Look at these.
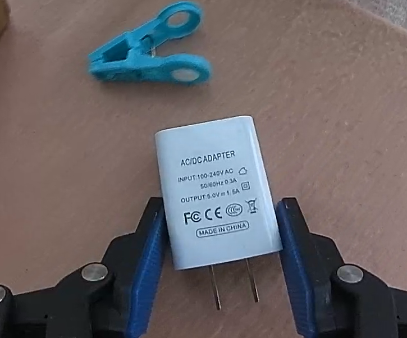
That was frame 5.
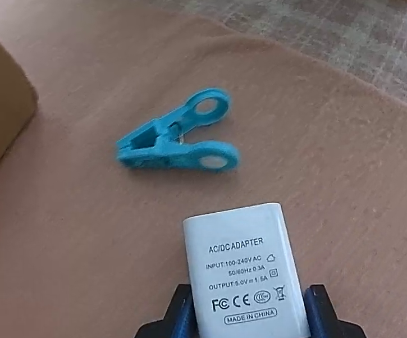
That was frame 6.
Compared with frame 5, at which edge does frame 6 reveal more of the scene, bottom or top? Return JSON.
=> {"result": "top"}
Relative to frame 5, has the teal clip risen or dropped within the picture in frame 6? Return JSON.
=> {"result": "dropped"}
